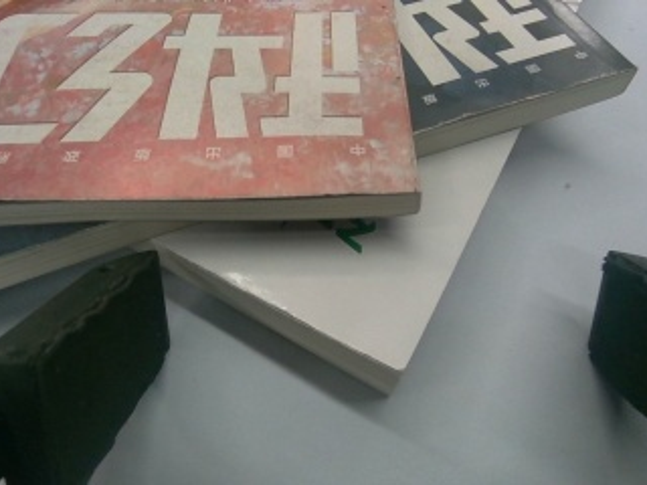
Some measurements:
In this image, the depth of the spot at (168, 465) is roughly 3 in.
In this image, the depth of the spot at (480, 445) is roughly 3 in.
In this image, the depth of the spot at (375, 118) is roughly 3 in.
In this image, the depth of the spot at (150, 195) is roughly 3 in.
In this image, the depth of the spot at (324, 134) is roughly 3 in.
In this image, the depth of the spot at (425, 85) is roughly 4 in.
Measured from the camera, the spot at (154, 182) is 3 in away.
A straight line from the spot at (150, 195) to the spot at (168, 465) would be 2 in long.
